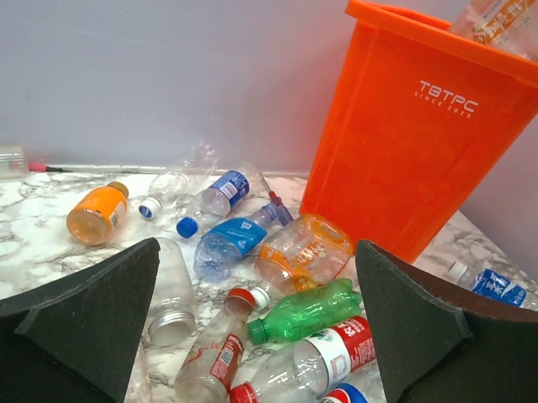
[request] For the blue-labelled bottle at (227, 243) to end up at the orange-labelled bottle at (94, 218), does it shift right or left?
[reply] left
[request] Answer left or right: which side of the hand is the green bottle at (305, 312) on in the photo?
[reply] right
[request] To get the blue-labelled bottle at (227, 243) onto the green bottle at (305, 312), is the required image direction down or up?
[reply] down
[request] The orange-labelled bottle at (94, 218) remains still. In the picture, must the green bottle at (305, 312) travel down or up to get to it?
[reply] up
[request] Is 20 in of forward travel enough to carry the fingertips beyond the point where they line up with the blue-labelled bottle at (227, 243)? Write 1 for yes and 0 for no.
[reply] 1
